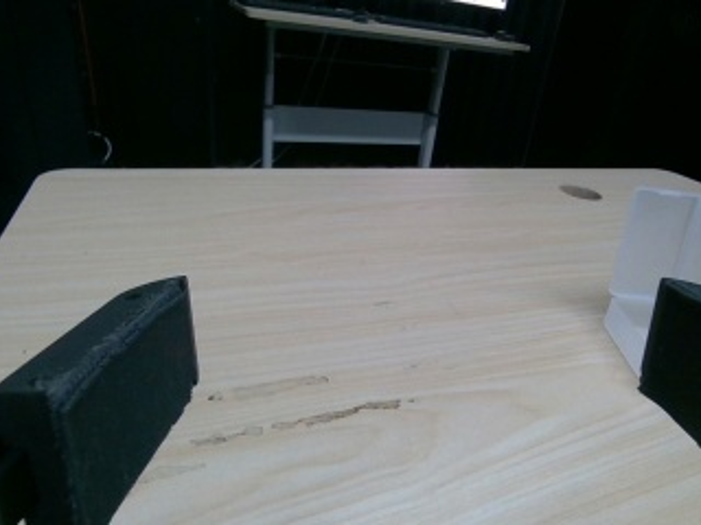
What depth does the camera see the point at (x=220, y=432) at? ~206 millimeters
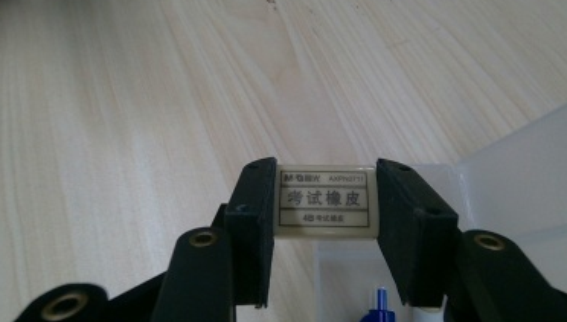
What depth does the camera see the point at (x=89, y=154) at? ~188 millimeters
